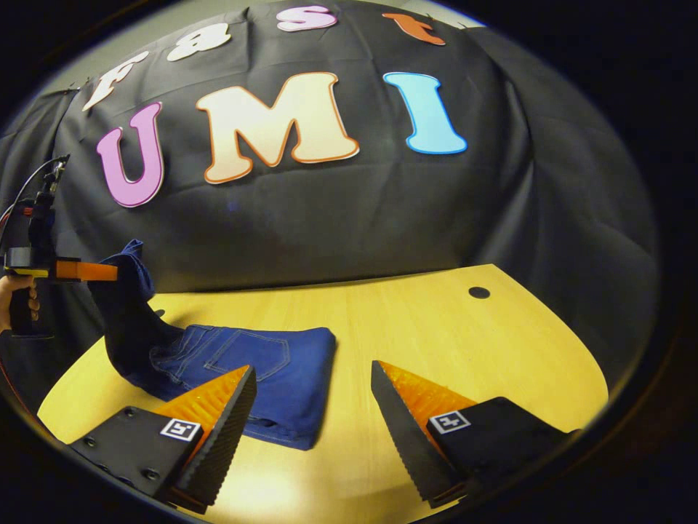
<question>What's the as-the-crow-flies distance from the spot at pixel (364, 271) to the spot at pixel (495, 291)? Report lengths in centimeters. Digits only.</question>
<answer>35.3</answer>
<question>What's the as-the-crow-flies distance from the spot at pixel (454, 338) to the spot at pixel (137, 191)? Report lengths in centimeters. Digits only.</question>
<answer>83.7</answer>
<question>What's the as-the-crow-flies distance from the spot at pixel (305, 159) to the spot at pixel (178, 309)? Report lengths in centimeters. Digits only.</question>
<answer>56.5</answer>
